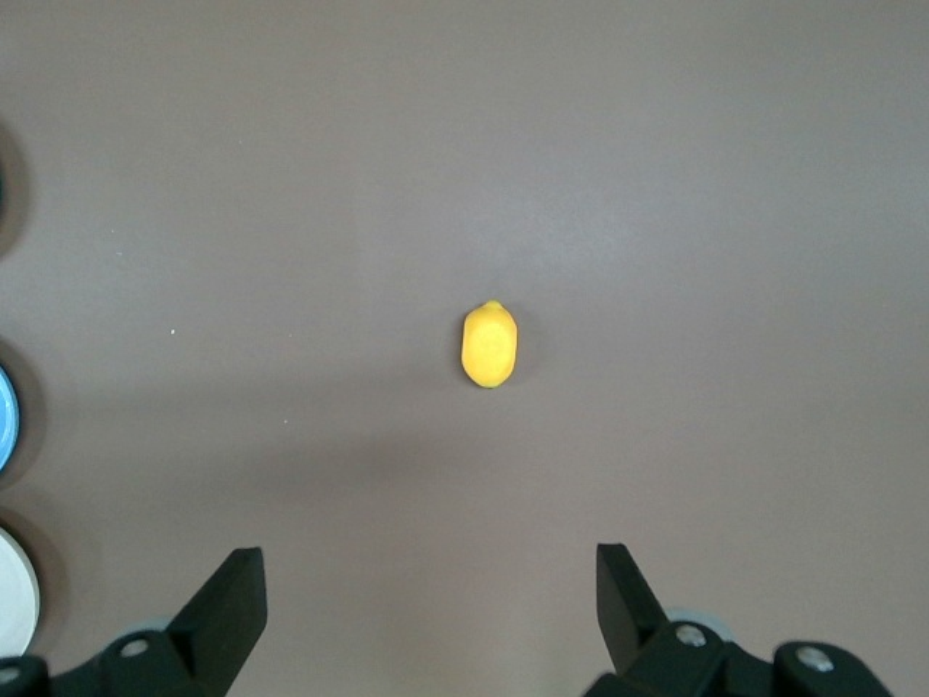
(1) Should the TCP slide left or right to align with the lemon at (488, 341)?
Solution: right
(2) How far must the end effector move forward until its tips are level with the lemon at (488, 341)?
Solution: 41 cm
